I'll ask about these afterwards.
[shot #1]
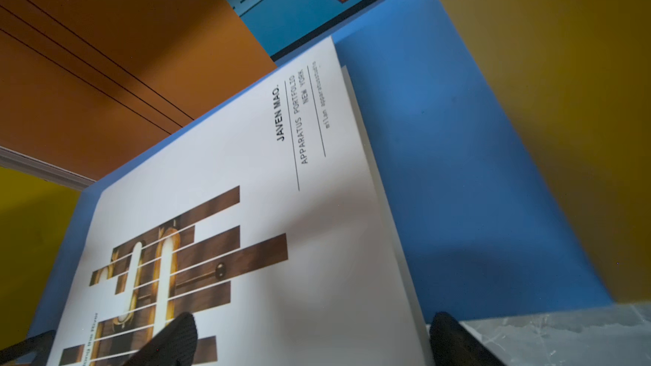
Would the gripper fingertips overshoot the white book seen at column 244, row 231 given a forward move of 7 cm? Yes.
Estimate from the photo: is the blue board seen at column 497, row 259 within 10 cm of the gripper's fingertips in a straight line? Yes.
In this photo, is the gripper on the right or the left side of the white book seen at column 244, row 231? Right.
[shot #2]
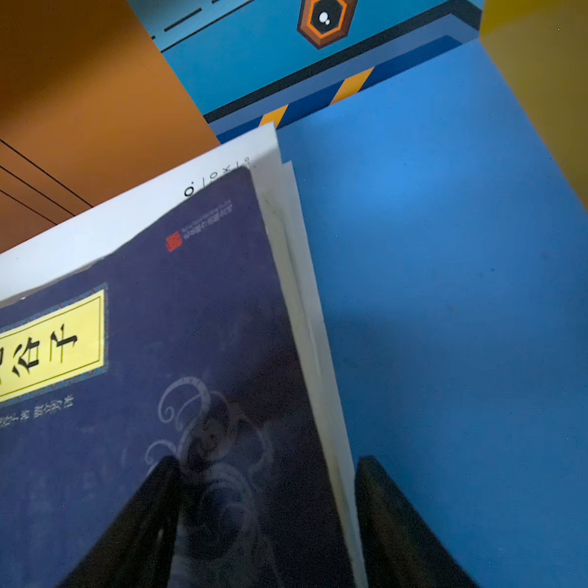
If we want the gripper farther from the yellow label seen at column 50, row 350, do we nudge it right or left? Right.
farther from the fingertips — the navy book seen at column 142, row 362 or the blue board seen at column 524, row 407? The blue board.
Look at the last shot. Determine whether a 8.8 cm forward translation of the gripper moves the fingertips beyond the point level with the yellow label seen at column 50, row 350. Yes.
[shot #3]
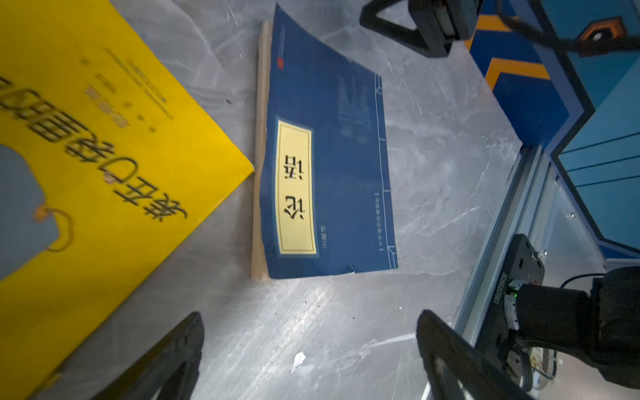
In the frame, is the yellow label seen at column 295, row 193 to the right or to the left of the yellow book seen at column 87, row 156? Right.
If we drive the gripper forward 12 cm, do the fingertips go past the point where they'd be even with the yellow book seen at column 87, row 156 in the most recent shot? Yes.
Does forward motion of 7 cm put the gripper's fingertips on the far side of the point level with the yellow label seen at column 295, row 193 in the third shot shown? No.
